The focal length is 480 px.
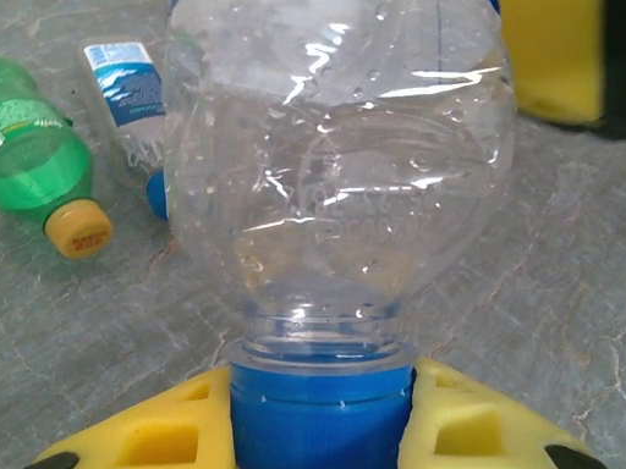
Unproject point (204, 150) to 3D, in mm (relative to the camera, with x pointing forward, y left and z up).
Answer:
(71, 16, 12)

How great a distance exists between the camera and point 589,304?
36.0 cm

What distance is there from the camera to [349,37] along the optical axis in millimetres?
65

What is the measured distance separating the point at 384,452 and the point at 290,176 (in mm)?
43

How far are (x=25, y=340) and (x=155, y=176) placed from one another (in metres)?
0.112

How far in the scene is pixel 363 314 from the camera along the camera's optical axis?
7.2 centimetres

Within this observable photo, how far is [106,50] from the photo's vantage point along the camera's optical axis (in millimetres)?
332

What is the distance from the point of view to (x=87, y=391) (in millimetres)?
247

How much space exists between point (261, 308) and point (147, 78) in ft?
0.952

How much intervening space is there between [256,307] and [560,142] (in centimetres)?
50.4

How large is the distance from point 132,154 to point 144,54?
3.70 inches

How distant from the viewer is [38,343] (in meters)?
0.255

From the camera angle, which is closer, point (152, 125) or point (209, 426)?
point (209, 426)

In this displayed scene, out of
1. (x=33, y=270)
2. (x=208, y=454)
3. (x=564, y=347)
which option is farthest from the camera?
(x=564, y=347)

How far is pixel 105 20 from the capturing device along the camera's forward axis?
443mm

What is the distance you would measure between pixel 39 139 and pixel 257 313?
0.806 feet

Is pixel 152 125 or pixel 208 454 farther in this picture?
pixel 152 125

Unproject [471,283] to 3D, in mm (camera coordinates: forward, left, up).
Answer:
(346, -114, -36)

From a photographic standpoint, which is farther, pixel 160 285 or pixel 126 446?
pixel 160 285

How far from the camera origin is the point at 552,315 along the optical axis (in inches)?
13.57

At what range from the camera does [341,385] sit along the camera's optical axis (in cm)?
7.0

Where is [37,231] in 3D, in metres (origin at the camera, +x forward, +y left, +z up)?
(0.295, 0.169, 0.002)

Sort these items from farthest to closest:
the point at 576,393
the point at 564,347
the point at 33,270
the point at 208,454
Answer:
the point at 564,347 > the point at 576,393 > the point at 33,270 > the point at 208,454
